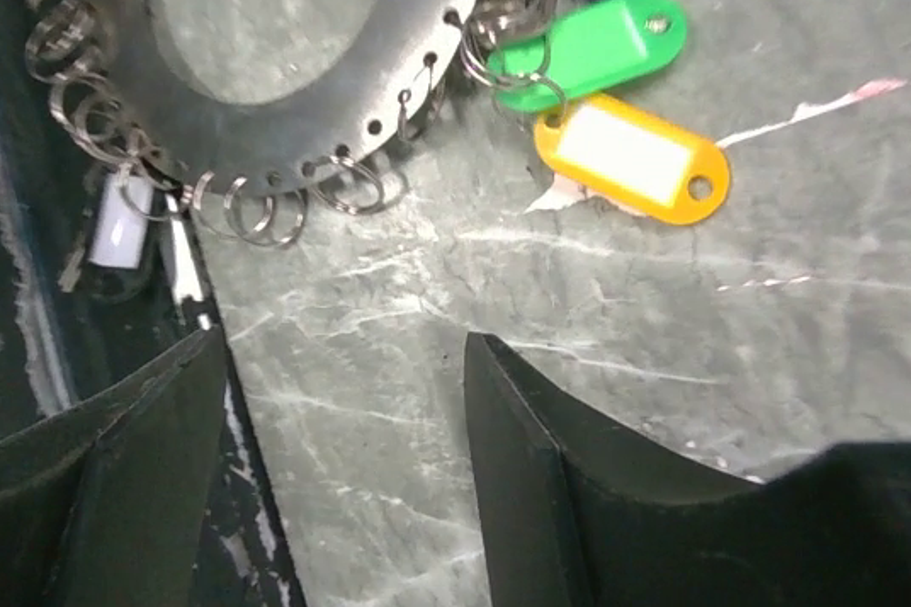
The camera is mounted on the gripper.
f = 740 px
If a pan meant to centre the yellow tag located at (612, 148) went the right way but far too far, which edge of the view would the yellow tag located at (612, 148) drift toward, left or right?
Left
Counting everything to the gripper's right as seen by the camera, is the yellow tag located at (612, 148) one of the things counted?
Yes
